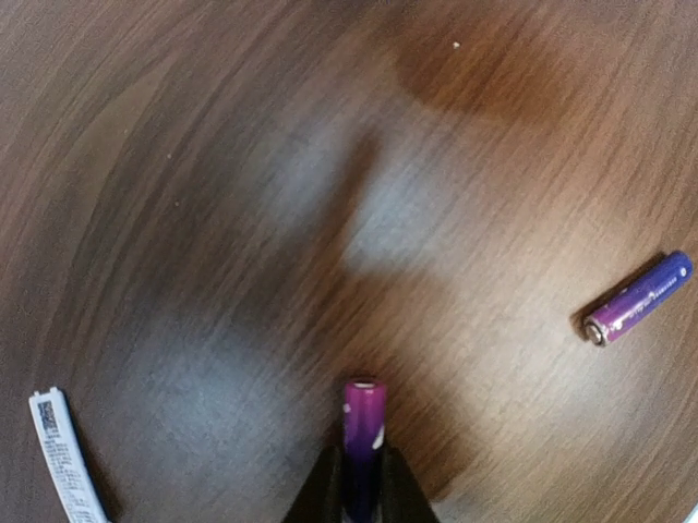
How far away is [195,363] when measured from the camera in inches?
3.80

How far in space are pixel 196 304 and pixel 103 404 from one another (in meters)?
0.05

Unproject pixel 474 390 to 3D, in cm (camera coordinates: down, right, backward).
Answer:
(3.2, 3.2, -9.3)

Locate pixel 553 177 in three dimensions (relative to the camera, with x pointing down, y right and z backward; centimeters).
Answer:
(-2.7, 5.6, -9.2)

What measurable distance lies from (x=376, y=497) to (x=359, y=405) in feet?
0.10

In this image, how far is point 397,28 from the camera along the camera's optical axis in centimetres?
9.4

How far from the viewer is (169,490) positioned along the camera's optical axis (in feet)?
0.32

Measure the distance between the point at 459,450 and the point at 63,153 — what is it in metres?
0.17

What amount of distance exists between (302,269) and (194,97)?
0.06m

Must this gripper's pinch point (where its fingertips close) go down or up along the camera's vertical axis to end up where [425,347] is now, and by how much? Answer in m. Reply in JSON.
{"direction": "up", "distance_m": 0.033}

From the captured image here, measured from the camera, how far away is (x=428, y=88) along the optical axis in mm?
94

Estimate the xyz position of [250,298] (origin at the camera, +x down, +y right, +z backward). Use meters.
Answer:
(0.007, -0.029, -0.096)

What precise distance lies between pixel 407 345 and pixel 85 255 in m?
0.11

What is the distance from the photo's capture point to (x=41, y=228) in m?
0.10

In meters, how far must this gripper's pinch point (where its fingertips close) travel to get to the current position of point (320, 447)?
0.01

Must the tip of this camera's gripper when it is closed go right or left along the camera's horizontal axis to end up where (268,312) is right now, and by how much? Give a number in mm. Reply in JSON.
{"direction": "left", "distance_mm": 25}

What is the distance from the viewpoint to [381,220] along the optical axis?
0.310ft

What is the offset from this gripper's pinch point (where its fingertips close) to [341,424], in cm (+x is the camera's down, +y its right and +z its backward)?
(-1.1, -0.6, -0.2)

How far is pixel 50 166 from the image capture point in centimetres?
10.0

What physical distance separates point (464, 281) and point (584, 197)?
45 mm

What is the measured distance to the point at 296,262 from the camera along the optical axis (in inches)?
3.75

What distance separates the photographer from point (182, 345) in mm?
97
